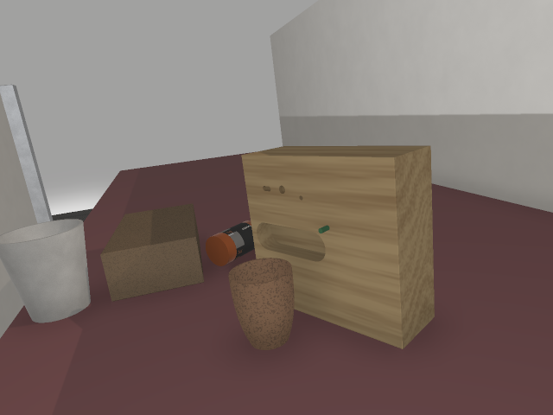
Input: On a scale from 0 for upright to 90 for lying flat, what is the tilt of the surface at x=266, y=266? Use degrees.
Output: 1 degree
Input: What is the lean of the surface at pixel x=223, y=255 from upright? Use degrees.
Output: 0 degrees
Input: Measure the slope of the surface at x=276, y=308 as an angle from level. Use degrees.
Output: 86 degrees
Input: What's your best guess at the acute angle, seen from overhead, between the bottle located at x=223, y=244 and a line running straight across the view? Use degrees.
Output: 53 degrees
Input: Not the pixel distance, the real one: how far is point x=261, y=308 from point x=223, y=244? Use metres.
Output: 0.215m
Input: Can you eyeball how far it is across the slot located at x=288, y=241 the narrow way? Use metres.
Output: 0.029m
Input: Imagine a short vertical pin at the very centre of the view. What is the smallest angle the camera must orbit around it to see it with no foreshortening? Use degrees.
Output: 14 degrees
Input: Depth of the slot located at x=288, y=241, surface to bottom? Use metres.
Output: 0.020m
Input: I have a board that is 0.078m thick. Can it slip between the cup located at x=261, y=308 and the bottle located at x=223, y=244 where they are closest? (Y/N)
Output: Y
